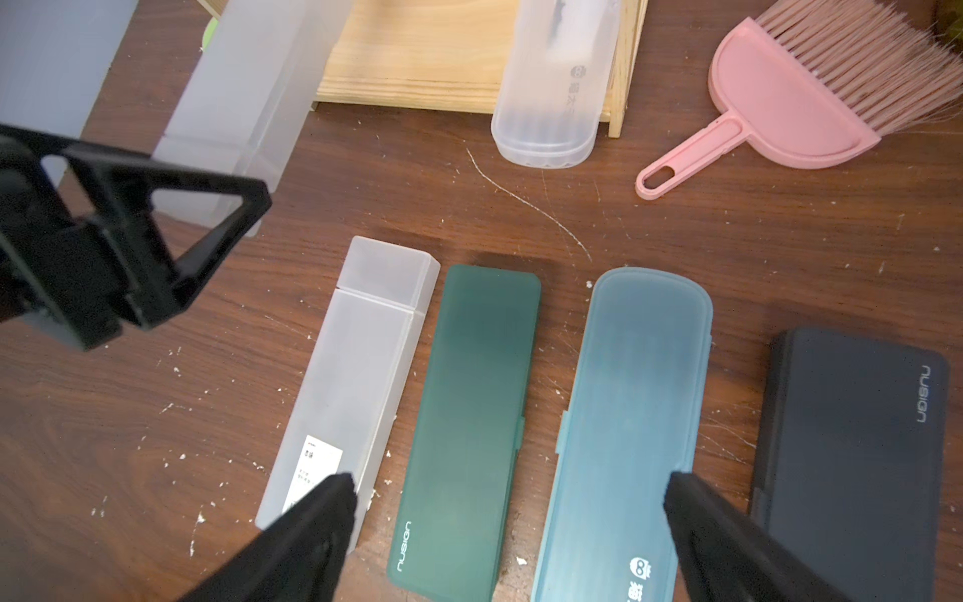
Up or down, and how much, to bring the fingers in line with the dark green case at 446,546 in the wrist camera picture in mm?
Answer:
Offset is 135mm down.
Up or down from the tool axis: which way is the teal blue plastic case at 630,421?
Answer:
It's down in the gripper's frame.
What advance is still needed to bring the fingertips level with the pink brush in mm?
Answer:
Approximately 222mm.
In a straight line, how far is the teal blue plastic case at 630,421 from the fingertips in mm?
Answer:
About 145mm.
